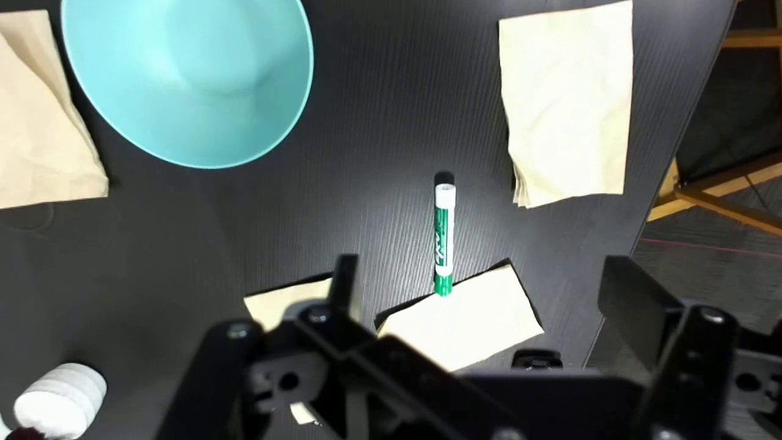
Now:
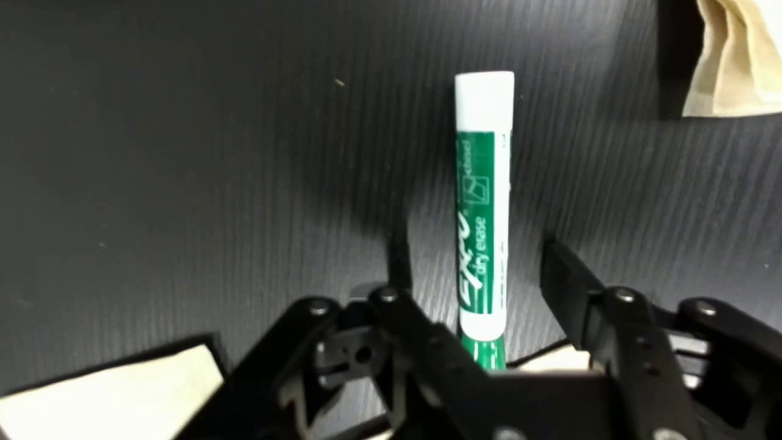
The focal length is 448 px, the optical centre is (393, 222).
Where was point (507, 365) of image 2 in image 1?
[452, 284]
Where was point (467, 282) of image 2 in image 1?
[438, 255]
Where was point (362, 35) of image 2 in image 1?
[396, 168]
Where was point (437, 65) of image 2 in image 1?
[423, 178]
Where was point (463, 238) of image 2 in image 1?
[431, 238]
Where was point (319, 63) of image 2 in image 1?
[380, 177]
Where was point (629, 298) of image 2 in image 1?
on the gripper
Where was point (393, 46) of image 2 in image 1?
[408, 172]
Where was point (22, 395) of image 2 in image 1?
[254, 294]
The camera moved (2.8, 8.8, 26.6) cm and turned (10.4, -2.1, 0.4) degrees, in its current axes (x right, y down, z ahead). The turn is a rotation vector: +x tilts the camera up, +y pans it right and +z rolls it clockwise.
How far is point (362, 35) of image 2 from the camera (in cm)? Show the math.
Same point in image 1: (396, 168)
Lens distortion: small
With the camera's turn undone = (396, 168) rotated by (-10.4, 2.1, -0.4) degrees = (412, 250)
Parallax in y = 250 − 35 = 215 px
Pixels from centre = 250 − 222 = 28 px
Depth = (focal length × move down − pixels from centre × move ahead) / parallax = (448 × 8.8 − 28 × 26.6) / 215 = (3942.4 − 744.8) / 215 = 3197.6 / 215 = 14.9 cm
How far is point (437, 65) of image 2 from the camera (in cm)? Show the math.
Same point in image 1: (423, 178)
Lens distortion: small
With the camera's turn undone = (423, 178) rotated by (-10.4, 2.1, -0.4) degrees = (440, 259)
Parallax in y = 259 − 65 = 194 px
Pixels from centre = 259 − 222 = 37 px
Depth = (focal length × move down − pixels from centre × move ahead) / parallax = (448 × 8.8 − 37 × 26.6) / 194 = (3942.4 − 984.2) / 194 = 2958.2 / 194 = 15.2 cm
